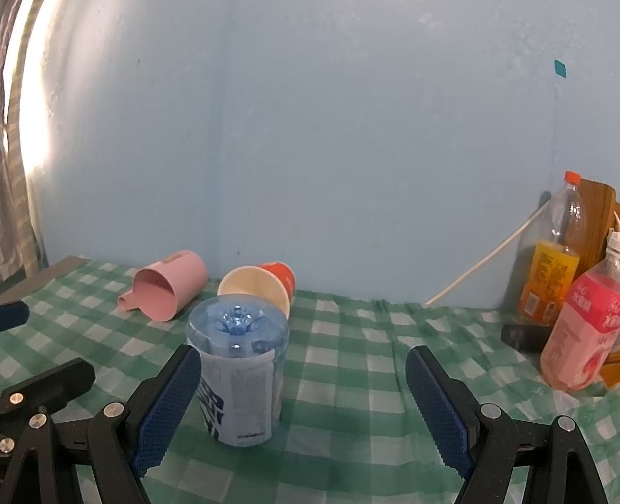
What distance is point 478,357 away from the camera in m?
0.315

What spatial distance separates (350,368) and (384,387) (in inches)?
1.79

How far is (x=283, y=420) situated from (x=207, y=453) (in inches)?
2.90

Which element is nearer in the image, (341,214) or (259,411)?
(259,411)

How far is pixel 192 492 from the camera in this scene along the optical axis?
0.144m

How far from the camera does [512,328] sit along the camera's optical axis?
13.51 inches

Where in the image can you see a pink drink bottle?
(586, 330)

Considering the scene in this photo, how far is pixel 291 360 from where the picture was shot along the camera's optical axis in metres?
0.309

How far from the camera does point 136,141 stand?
43.2cm

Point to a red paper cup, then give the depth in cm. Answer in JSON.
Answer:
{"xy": [264, 284], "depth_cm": 34.2}

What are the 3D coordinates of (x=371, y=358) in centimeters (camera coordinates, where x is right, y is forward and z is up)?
(7.2, 32.5, -12.3)

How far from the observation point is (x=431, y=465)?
0.181 metres

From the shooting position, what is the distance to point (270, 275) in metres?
0.324

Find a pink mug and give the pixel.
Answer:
(168, 284)

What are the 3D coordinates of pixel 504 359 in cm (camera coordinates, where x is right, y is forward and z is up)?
(25.8, 31.1, -13.6)

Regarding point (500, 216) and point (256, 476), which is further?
point (500, 216)

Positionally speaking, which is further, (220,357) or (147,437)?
(220,357)

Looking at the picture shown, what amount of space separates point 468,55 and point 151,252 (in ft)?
2.106

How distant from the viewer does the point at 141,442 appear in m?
0.057

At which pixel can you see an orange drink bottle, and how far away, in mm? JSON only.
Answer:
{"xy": [552, 258], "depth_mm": 342}

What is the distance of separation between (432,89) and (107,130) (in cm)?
56.4
